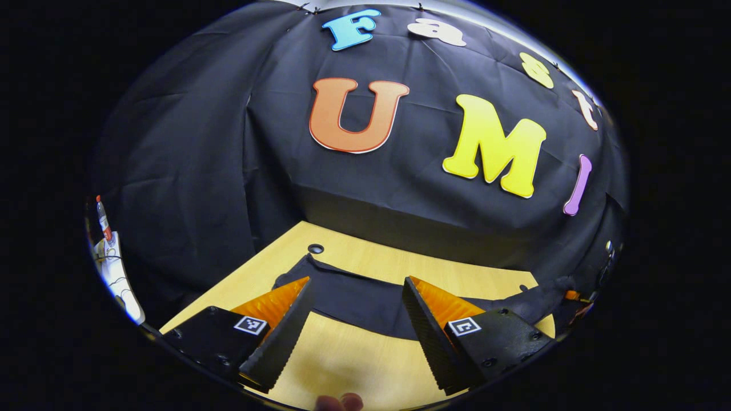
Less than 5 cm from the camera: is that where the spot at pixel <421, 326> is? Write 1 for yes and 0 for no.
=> 0
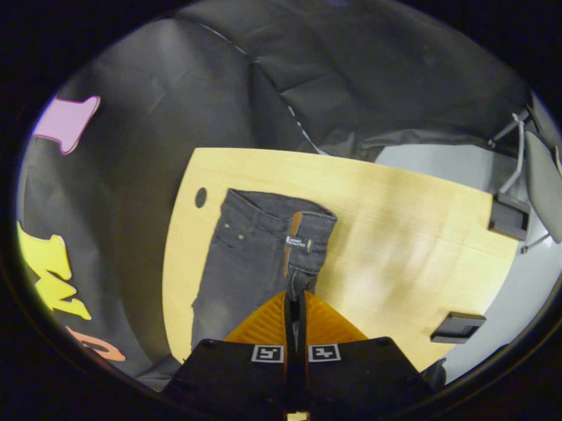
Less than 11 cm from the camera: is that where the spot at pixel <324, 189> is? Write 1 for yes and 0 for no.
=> 0
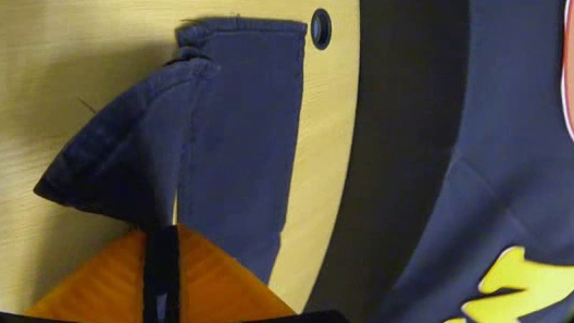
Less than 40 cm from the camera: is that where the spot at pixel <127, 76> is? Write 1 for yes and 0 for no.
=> 1
